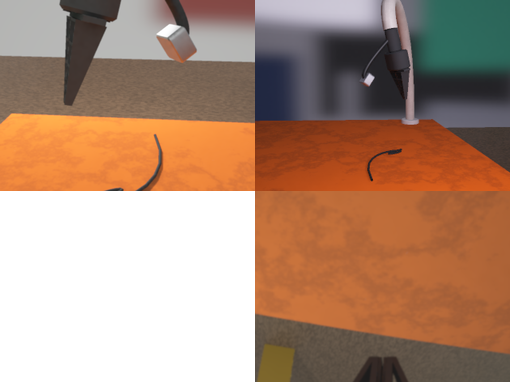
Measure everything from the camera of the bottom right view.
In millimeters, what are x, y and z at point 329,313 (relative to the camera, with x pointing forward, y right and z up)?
(376, -76, -38)

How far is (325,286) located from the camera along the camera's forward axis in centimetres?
33.2

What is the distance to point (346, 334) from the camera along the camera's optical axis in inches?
85.11

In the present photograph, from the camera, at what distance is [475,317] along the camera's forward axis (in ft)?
1.27

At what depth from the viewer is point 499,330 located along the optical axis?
1.367 ft

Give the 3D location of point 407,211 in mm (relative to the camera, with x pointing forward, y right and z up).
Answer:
(253, 23, 73)

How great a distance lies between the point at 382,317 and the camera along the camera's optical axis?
38.5 cm

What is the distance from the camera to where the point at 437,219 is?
0.850ft

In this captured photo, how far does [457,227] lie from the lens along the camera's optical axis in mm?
266

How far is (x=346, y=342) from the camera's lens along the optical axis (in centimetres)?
225.1

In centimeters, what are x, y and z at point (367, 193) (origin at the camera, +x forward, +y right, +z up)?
(23.7, -1.4, 8.6)

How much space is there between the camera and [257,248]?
28.1cm
